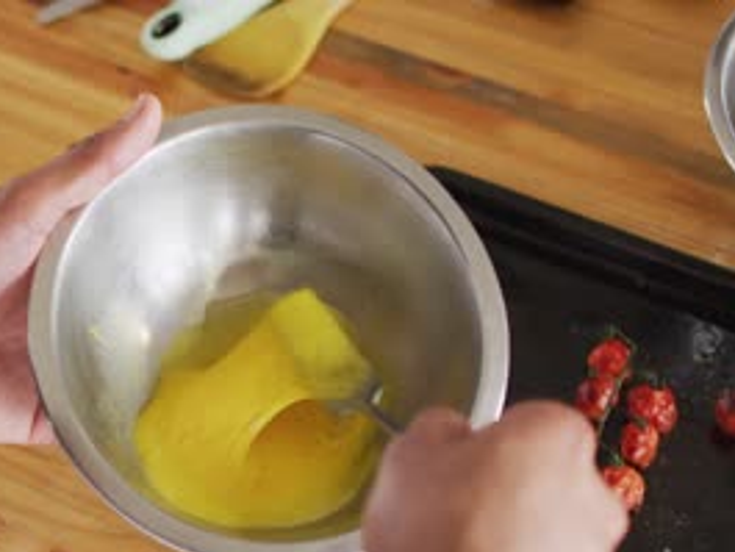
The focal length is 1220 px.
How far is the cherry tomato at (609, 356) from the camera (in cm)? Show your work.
Opposite edges: (587, 356), (631, 356)
True span: about 2.6 cm
Span in the image = 631 - 587 = 44 px
Depth = focal length * true span / span in the image = 1220 * 2.6 / 44 = 72.1 cm
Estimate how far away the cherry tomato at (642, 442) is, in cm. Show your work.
Opposite edges: (642, 421), (642, 471)
True span: about 2.9 cm
Span in the image = 471 - 421 = 50 px
Depth = focal length * true span / span in the image = 1220 * 2.9 / 50 = 70.8 cm
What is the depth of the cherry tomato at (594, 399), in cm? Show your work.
Opposite edges: (596, 375), (596, 422)
True span: about 2.7 cm
Span in the image = 422 - 375 = 47 px
Depth = focal length * true span / span in the image = 1220 * 2.7 / 47 = 70.1 cm
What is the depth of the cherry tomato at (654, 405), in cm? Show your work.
Opposite edges: (625, 408), (677, 408)
True span: about 3.0 cm
Span in the image = 677 - 625 = 52 px
Depth = focal length * true span / span in the image = 1220 * 3.0 / 52 = 70.4 cm
